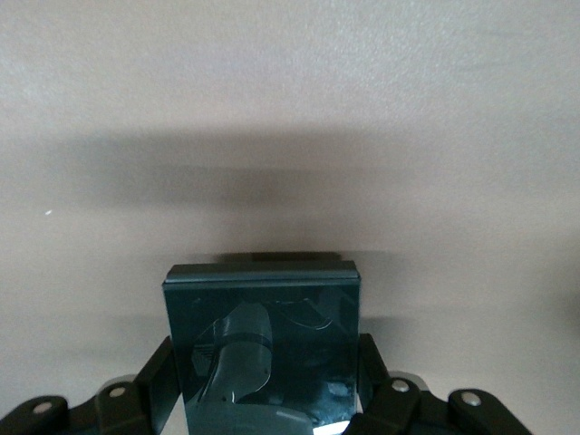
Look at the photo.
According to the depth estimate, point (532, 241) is 5.6 inches from the camera.
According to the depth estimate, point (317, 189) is 5.6 inches from the camera.
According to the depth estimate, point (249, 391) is 5.2 inches from the camera.
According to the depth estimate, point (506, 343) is 6.2 inches from the camera.
